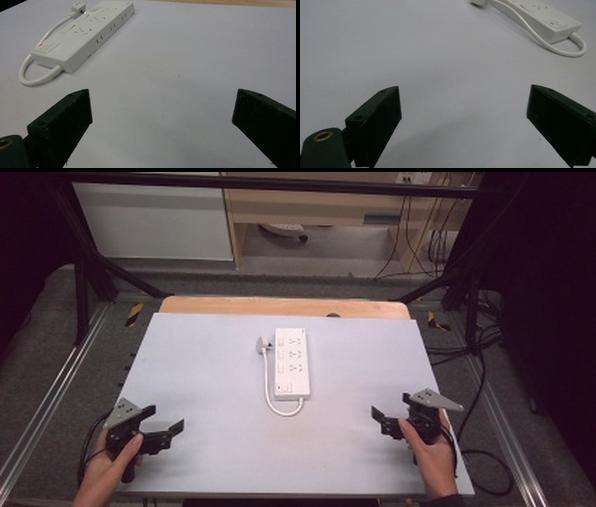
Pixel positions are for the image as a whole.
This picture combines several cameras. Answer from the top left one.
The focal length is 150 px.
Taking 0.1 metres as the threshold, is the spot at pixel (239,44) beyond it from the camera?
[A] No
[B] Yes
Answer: B
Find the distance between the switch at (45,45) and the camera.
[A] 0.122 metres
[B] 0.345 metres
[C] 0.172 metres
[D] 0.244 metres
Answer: D
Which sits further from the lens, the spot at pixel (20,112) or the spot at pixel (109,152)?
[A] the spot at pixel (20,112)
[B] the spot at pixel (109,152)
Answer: A
